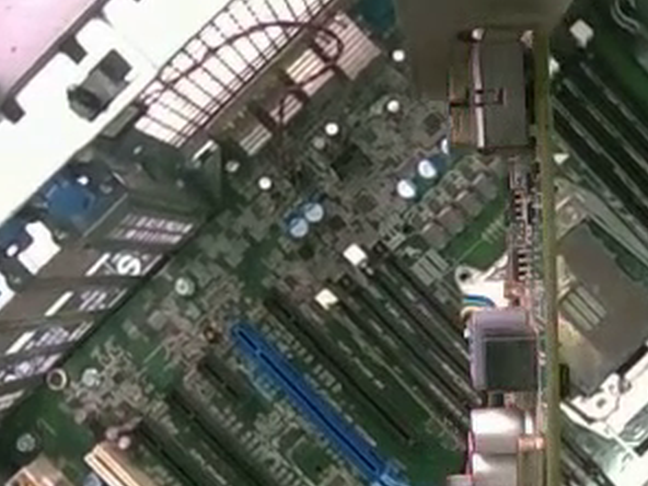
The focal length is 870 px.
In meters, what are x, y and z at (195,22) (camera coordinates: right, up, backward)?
(-0.033, 0.058, -0.240)

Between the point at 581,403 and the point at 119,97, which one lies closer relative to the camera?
the point at 119,97

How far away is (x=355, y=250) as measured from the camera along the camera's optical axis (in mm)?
365

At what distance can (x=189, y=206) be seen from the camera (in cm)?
36.0

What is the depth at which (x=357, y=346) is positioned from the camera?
38.0 cm

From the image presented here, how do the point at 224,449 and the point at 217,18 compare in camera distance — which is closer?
the point at 217,18

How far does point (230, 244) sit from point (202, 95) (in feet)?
0.27

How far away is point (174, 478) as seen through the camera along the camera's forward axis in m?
0.39

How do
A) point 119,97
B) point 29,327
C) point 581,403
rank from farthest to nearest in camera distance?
point 581,403 → point 29,327 → point 119,97

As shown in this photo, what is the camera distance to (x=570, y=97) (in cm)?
37.1

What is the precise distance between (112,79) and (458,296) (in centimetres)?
18.7

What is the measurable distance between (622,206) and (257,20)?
18.0cm

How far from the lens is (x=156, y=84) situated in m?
0.25

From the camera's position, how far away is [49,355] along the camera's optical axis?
1.233 feet

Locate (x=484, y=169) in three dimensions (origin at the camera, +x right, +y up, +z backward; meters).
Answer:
(0.071, 0.032, -0.376)

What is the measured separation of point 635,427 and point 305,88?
202mm

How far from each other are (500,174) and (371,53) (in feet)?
0.25

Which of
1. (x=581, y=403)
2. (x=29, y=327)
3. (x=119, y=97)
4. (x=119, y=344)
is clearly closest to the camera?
(x=119, y=97)

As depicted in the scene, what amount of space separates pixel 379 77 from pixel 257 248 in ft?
0.30

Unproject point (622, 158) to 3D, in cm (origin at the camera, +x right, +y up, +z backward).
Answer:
(13.1, 3.7, -36.8)

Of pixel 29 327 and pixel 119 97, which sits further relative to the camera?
pixel 29 327

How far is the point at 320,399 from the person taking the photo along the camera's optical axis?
37.9 cm

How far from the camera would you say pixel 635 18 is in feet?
1.14
